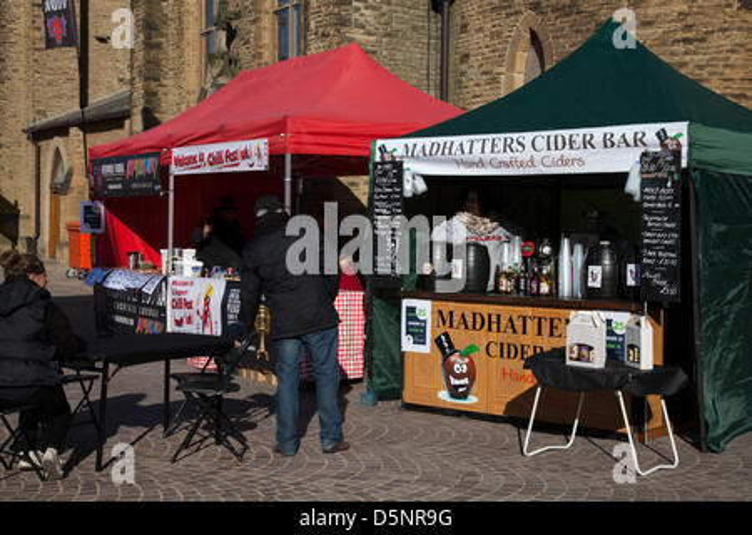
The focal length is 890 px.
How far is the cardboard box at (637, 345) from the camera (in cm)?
595.3
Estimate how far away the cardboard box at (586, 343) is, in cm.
602.3
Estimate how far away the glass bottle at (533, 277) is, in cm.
748.4
